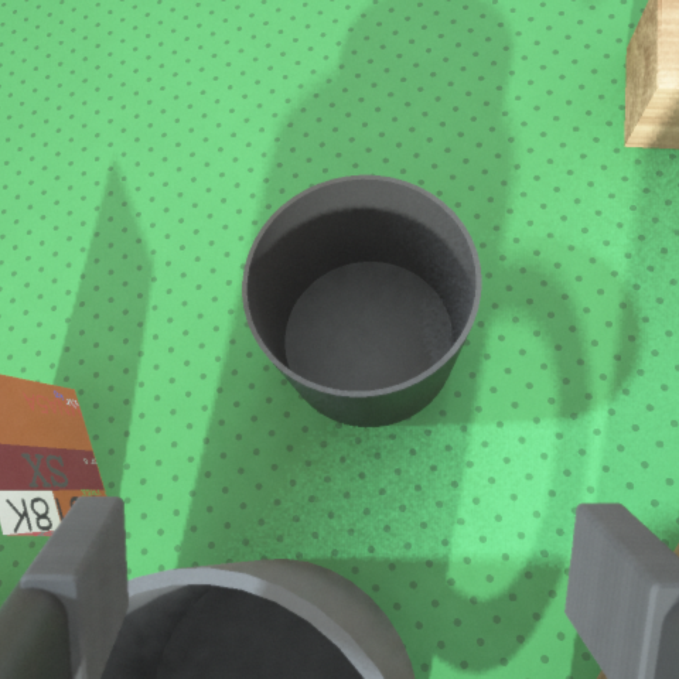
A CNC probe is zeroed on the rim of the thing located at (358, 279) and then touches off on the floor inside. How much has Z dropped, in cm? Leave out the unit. 5.5
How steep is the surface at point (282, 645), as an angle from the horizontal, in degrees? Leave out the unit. 0
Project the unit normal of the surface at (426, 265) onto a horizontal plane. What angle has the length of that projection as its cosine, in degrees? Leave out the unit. 2
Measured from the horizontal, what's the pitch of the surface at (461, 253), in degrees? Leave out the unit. 88
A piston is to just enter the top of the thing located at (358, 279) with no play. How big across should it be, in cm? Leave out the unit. 6.3
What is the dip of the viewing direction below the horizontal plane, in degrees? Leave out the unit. 72
